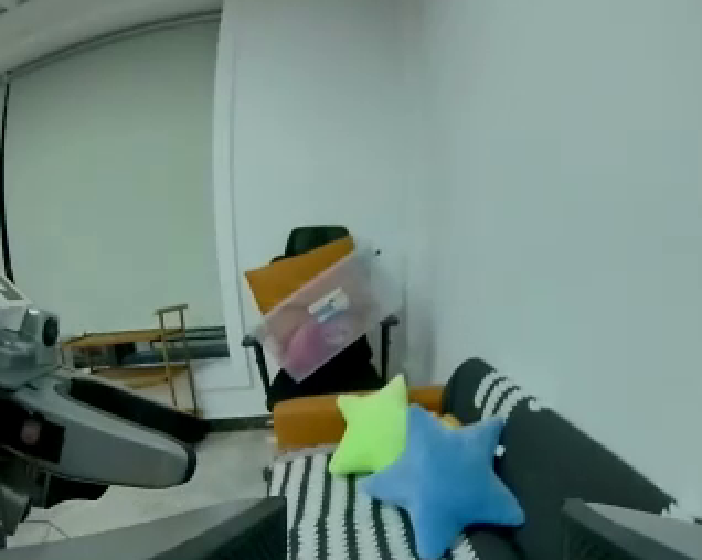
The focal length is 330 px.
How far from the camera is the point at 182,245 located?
1.984 m

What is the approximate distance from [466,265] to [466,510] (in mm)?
791

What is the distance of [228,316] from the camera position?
190.8 centimetres

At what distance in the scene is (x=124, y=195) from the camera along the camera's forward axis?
6.458 feet

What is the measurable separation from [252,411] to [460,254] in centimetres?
153.6

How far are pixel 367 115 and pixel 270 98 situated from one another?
54.2 centimetres

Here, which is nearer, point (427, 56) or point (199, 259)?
point (427, 56)

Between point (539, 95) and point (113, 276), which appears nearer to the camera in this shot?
point (539, 95)

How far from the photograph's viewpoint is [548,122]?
2.058 ft

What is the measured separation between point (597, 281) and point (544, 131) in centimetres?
36.6

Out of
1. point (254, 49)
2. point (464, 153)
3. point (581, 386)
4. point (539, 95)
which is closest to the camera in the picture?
point (581, 386)

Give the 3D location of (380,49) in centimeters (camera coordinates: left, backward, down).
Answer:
(-12.4, -178.7, -132.6)

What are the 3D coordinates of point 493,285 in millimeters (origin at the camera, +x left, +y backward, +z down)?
(-408, -913, 8)

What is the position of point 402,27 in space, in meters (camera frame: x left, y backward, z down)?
(-0.241, -1.767, -1.487)

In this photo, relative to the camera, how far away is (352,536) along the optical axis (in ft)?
1.970

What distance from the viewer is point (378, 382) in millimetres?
1529

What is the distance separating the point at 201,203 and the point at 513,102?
1.750 metres

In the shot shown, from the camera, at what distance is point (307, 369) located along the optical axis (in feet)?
4.402

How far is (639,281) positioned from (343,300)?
108.4cm

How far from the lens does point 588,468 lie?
0.412 m

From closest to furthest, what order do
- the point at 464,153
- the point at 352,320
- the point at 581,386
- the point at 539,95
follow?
the point at 581,386 < the point at 539,95 < the point at 464,153 < the point at 352,320

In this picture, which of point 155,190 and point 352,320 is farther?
point 155,190

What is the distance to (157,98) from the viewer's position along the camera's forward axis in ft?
6.364
